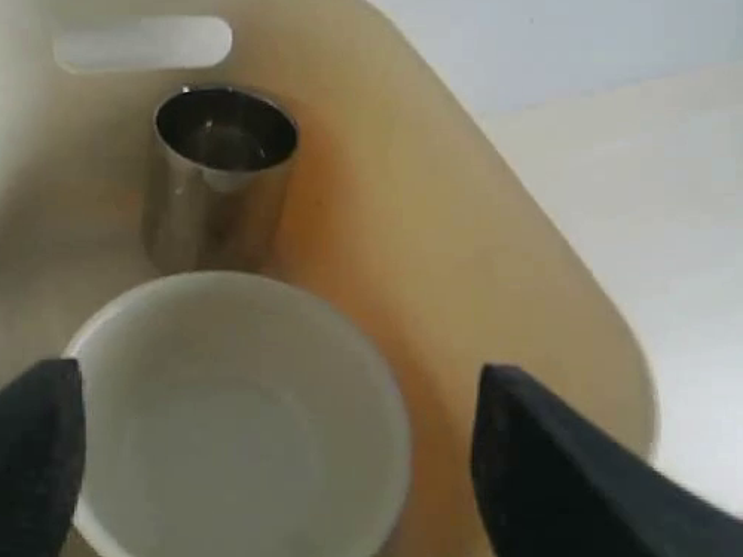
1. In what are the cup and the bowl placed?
In a yellowish-tan bin
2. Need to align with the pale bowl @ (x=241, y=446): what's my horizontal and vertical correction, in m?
0.017 m to the left / 0.105 m down
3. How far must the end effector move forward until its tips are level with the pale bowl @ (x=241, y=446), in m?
about 0.127 m
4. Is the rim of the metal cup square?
No, its rim is round.
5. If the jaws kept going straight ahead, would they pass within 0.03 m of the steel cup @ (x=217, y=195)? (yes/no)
no
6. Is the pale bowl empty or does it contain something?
The pale bowl is empty.
